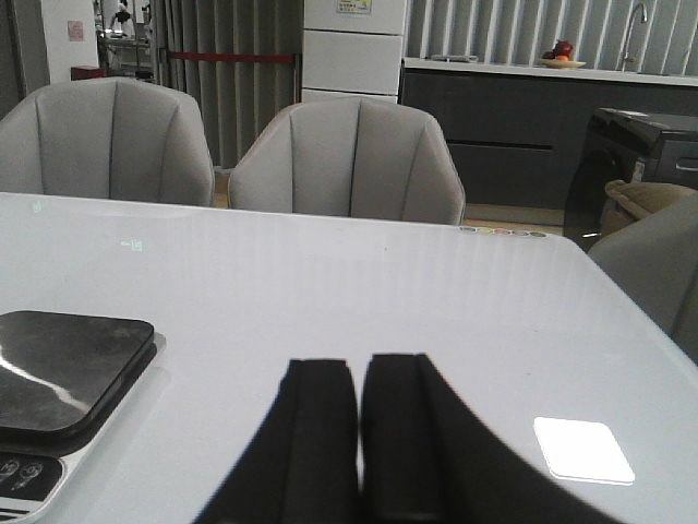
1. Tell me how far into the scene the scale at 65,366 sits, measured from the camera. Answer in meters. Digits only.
0.394
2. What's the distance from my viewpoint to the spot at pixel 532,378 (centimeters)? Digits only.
48.6
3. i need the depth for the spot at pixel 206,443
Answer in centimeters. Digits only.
38.2
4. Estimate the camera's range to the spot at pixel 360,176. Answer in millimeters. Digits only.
1173
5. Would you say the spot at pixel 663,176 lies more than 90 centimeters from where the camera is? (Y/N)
Y
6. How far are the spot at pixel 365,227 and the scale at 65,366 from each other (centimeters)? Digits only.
52.7
